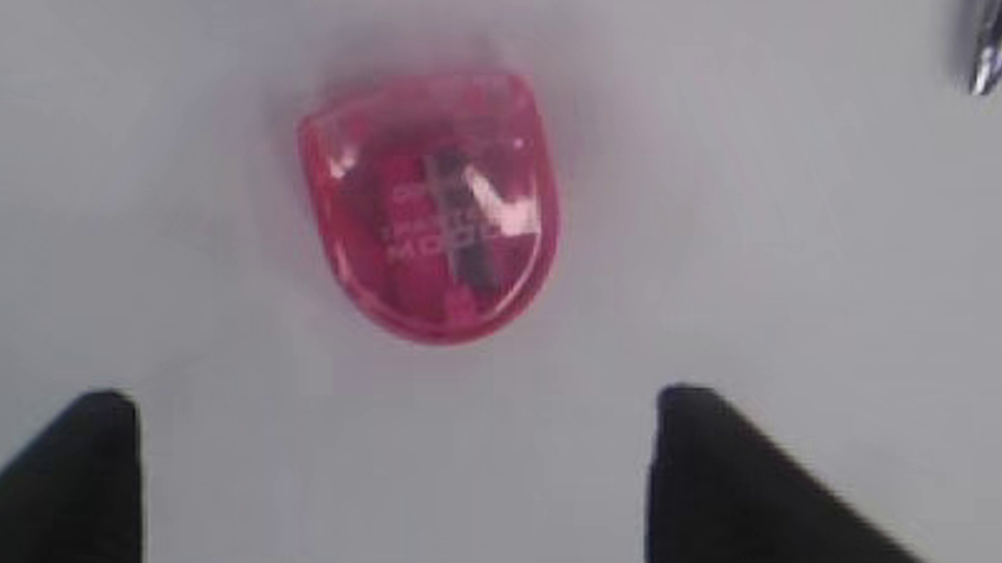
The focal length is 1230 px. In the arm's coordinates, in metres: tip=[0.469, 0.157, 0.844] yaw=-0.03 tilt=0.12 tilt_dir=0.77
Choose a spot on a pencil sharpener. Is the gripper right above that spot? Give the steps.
Pencil sharpener: at (432, 183)
Spot straight below the gripper: (355, 244)
Error right in the image ≈ 0.011 m
Error up in the image ≈ 0.009 m
Image right, in the arm's axes = (cos(yaw), sin(yaw)) = (cos(-0.03), sin(-0.03)) = (1.000, -0.030)
Image up, in the arm's axes = (-sin(yaw), cos(yaw)) = (0.030, 1.000)
Move = error right × image right + error up × image up = 0.011 × (1.000, -0.030) + 0.009 × (0.030, 1.000) = (0.011, 0.009) m
Target = tip + move = (0.469, 0.157) + (0.011, 0.009) = (0.480, 0.166) m
Distance to move = √(0.011² + 0.009²) = 0.014 m
Lined up (within 0.02 m)? 0.014 < 0.02, so yes
